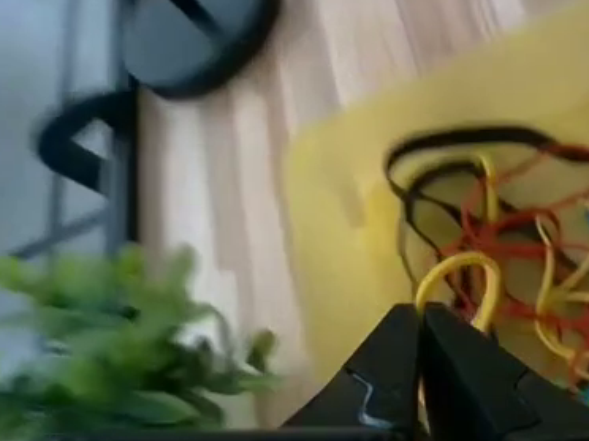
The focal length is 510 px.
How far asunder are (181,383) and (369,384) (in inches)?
6.59

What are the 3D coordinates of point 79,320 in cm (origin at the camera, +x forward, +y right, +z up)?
(21.8, -8.3, -4.0)

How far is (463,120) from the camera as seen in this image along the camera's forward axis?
0.276 m

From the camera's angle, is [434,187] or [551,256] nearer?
[551,256]

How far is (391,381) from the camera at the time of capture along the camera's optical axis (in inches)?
2.69

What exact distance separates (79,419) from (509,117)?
0.814 ft

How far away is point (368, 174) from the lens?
29.5cm

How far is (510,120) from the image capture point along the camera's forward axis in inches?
10.61

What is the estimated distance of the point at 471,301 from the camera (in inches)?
9.09

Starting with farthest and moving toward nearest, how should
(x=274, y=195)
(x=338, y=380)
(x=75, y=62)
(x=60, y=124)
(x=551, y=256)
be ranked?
(x=75, y=62)
(x=60, y=124)
(x=274, y=195)
(x=551, y=256)
(x=338, y=380)

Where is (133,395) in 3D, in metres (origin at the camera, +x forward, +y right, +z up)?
(0.202, -0.059, -0.066)

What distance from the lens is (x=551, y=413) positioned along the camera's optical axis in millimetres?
57

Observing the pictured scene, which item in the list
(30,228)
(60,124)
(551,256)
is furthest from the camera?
(30,228)

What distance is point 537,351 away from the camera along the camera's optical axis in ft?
0.713

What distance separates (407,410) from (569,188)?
0.229 m

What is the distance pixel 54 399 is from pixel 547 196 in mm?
240

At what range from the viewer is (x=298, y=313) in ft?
1.039

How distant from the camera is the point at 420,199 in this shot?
281 mm

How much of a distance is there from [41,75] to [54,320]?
8.999ft

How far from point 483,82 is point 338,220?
0.107m

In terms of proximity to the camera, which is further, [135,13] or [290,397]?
[135,13]

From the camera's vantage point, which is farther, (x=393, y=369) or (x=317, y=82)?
(x=317, y=82)

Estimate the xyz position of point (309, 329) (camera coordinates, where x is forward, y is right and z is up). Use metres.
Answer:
(0.237, 0.008, -0.050)
